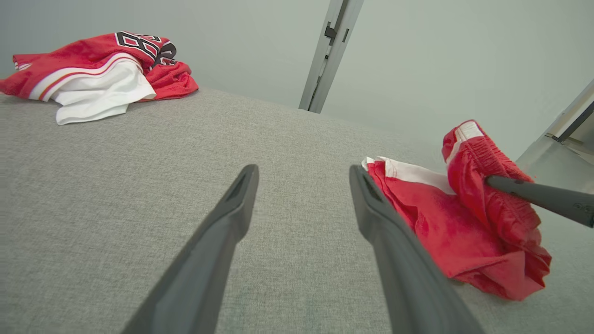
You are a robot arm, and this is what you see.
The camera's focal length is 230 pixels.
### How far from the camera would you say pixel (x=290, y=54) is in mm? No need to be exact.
The camera is 635 mm from pixel (x=290, y=54).

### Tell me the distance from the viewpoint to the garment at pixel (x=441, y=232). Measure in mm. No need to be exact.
It's 228 mm away.

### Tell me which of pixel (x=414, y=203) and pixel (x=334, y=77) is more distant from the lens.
Pixel (x=334, y=77) is further away.

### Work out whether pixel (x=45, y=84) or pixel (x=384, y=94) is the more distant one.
Pixel (x=384, y=94) is the farther one.

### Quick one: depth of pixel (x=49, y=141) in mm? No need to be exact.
Estimated at 201 mm.

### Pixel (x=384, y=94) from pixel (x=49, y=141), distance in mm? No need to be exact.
Roughly 764 mm in a straight line.

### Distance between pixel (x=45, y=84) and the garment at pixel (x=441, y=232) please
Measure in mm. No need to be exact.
Just about 453 mm.

